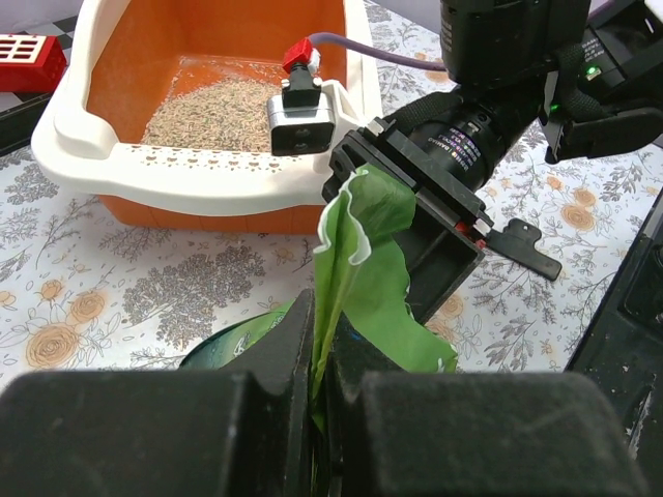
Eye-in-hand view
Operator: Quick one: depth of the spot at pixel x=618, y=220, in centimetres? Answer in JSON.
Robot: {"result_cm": 48.7}
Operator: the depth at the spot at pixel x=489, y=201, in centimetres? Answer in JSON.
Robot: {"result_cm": 48.2}
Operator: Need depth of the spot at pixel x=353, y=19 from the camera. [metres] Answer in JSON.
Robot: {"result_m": 0.360}
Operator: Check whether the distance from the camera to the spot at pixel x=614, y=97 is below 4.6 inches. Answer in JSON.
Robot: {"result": false}
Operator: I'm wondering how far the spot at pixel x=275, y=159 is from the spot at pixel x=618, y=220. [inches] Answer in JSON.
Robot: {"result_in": 16.9}
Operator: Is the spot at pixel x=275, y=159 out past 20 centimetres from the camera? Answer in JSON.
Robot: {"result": true}
